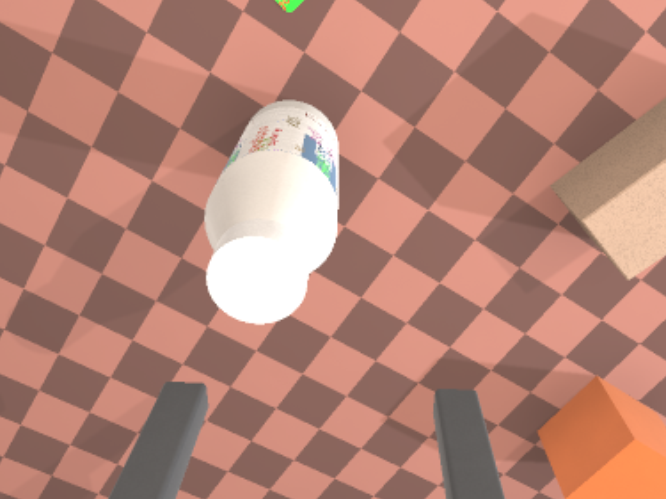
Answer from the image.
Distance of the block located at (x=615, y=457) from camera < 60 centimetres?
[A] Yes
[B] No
[A]

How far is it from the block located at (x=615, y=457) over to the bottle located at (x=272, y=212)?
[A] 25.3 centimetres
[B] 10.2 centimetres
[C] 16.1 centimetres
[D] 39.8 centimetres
[A]

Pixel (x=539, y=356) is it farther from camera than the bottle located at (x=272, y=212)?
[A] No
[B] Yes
[B]

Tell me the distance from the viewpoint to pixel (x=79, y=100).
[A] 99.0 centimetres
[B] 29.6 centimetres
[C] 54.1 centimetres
[B]

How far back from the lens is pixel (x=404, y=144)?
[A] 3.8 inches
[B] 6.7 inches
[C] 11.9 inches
[C]

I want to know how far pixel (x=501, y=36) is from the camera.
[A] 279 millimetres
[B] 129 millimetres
[A]

